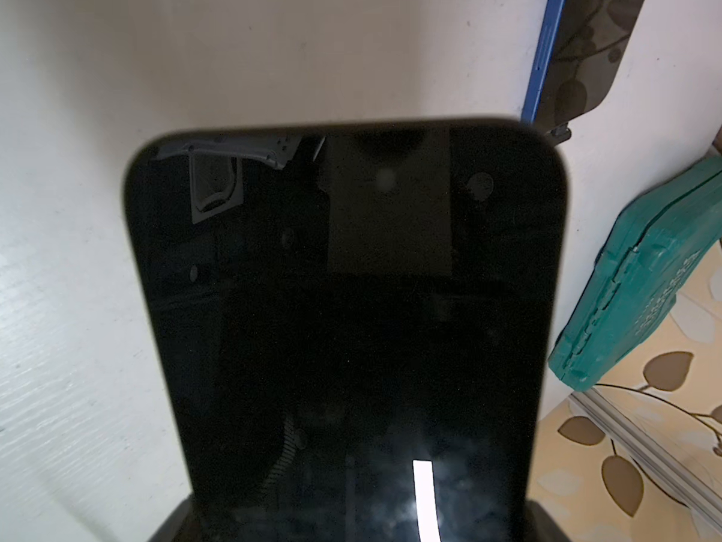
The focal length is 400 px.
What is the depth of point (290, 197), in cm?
6.8
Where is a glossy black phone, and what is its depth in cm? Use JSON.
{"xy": [348, 257], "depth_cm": 7.0}
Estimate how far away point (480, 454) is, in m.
0.082
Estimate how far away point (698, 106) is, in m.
0.356
